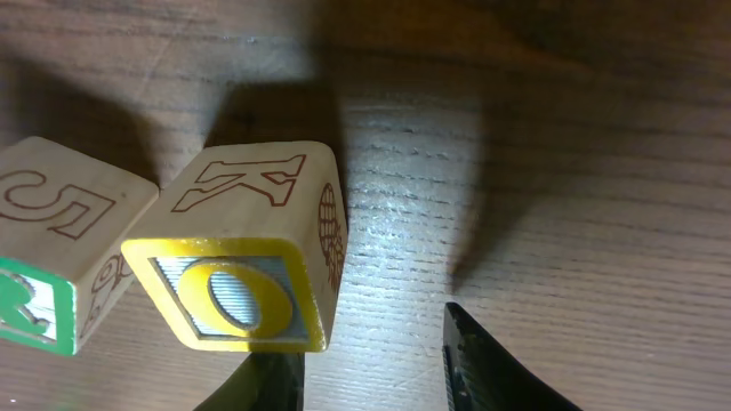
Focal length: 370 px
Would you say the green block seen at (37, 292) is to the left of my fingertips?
yes
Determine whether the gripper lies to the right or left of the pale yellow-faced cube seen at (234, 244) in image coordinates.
right
